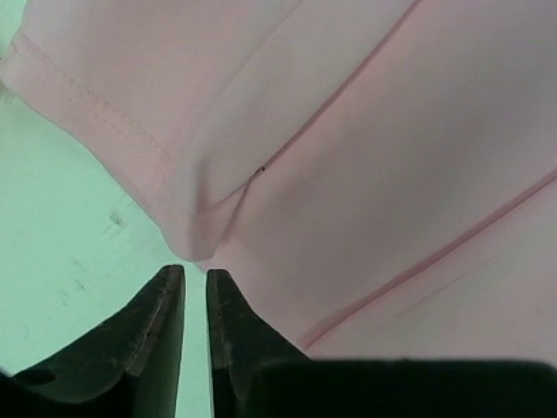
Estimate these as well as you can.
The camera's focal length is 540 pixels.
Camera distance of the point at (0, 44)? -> 8.5 in.
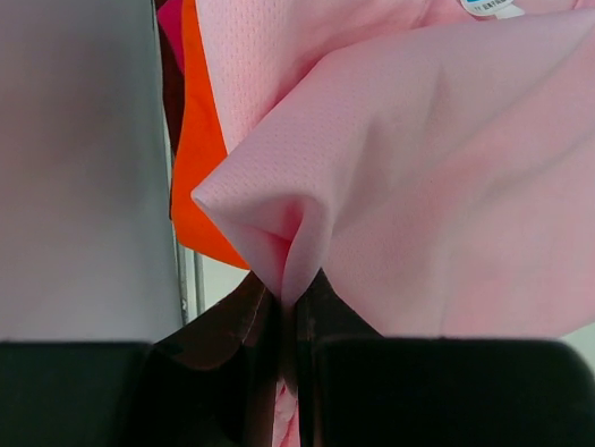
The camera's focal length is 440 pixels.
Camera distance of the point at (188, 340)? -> 3.1 in.
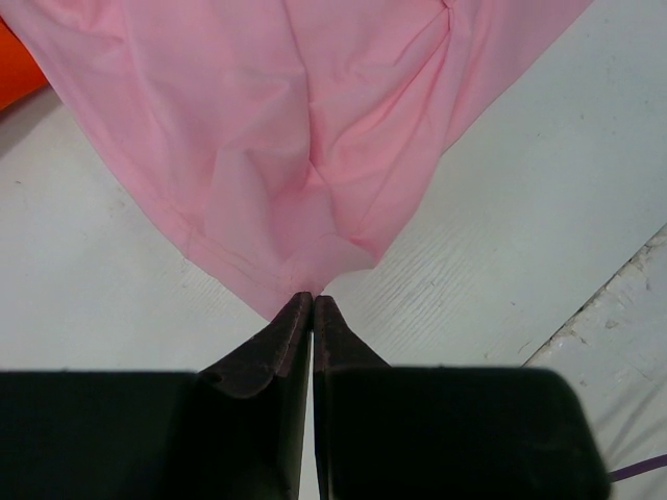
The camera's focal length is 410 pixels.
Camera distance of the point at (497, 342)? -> 12.7 in.
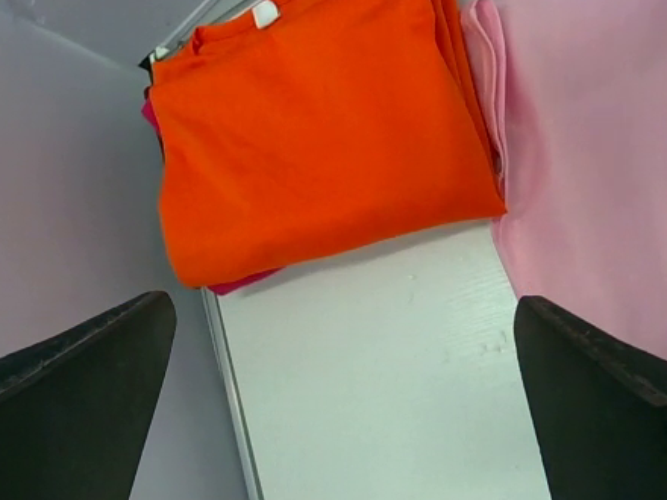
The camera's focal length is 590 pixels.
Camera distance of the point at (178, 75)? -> 20.1 in.
